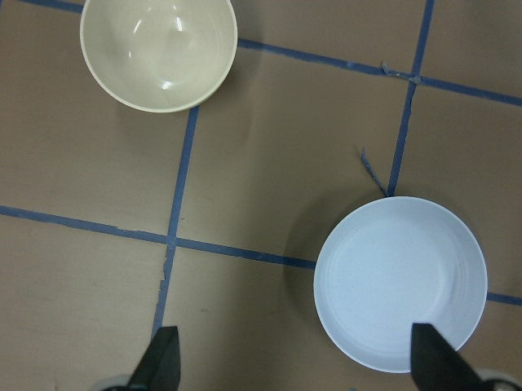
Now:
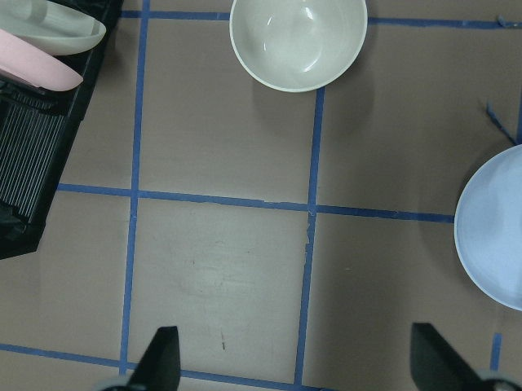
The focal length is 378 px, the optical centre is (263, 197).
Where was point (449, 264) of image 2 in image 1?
[310, 312]
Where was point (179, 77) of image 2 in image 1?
[31, 75]
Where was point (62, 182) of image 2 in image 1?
out of view
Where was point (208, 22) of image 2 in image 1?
[73, 17]
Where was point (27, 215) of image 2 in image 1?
out of view
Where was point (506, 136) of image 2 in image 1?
[378, 186]
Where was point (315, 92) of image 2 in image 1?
[186, 114]
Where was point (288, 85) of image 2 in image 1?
[149, 103]
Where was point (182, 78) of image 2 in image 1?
[35, 76]
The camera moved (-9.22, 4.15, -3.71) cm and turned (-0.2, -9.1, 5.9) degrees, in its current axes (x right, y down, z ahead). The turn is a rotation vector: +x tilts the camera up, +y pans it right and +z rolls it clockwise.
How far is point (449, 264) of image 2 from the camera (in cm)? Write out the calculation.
Same point in image 1: (310, 312)
Lens distortion: small
Without the rotation = (310, 312) rotated by (0.2, 9.1, -5.9) degrees = (385, 306)
Disparity in x = 385 − 449 = -64 px
Pixels from centre = 385 − 263 = 122 px
Depth = (focal length × move right − pixels from centre × move ahead) ÷ disparity = (378 × (-9.22) − 122 × (-3.71)) ÷ (-64) = (-3485.16 − (-452.62)) ÷ (-64) = -3032.54 ÷ (-64) = 47.4 cm
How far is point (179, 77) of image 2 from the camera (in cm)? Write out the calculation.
Same point in image 1: (31, 75)
Lens distortion: small
Without the rotation = (31, 75) rotated by (0.2, 9.1, -5.9) degrees = (97, 103)
Disparity in x = 97 − 179 = -82 px
Pixels from centre = 97 − 263 = -166 px
Depth = (focal length × move right − pixels from centre × move ahead) ÷ disparity = (378 × (-9.22) − (-166) × (-3.71)) ÷ (-82) = (-3485.16 − 615.86) ÷ (-82) = -4101.02 ÷ (-82) = 50.0 cm
